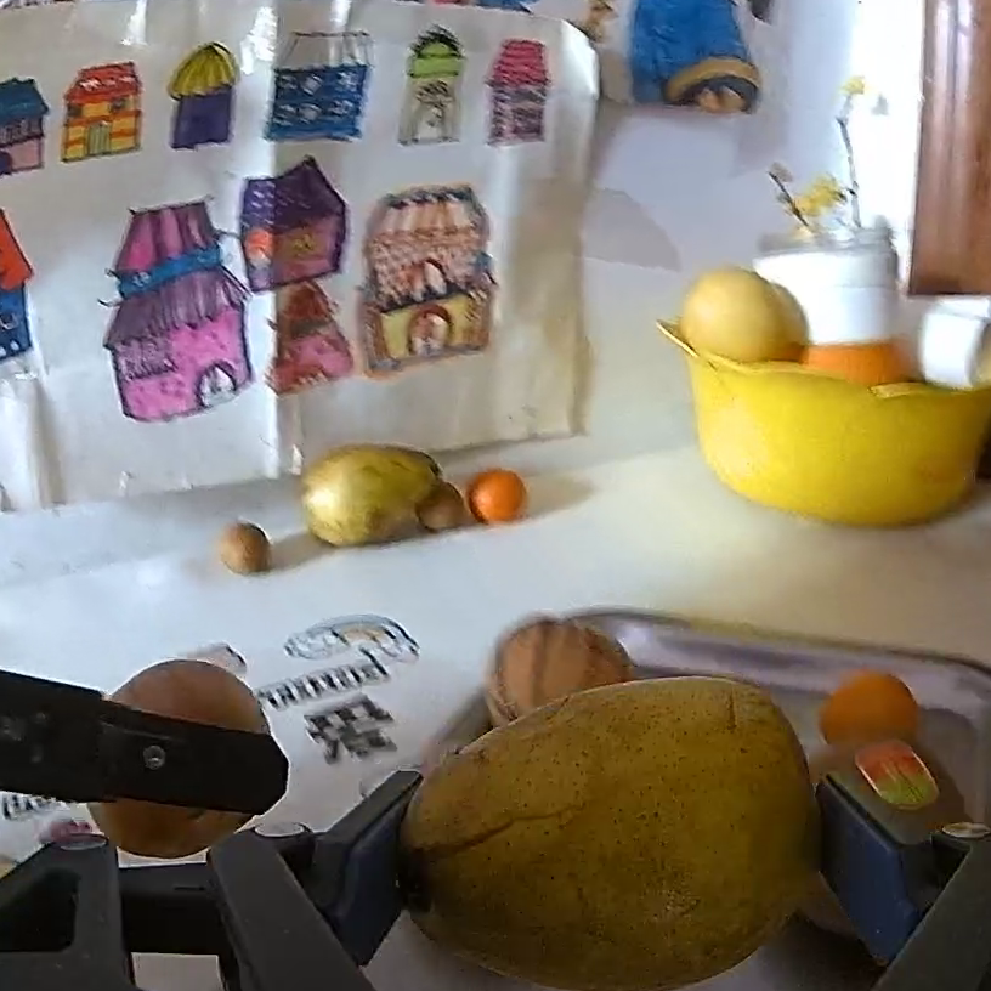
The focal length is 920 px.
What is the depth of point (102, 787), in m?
0.137
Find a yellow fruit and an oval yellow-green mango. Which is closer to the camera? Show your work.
Yellow fruit: at (738, 317), depth ≈ 44.6 cm
Oval yellow-green mango: at (624, 838), depth ≈ 11.3 cm
Depths: 11.3 < 44.6
Answer: oval yellow-green mango
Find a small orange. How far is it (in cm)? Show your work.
Location: (873, 707)
Edge pixels: (821, 709), (917, 703)
Size in the image = sqrt((917 - 821)^2 + (709 - 703)^2) = 96 px
True size ≈ 3.4 cm
Distance from the camera = focal length * true size / size in the image = 920 * 3.4 / 96 = 32.6 cm
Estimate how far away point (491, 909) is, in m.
0.112
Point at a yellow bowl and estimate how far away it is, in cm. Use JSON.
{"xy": [793, 439], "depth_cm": 46.4}
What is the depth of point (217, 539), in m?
0.468
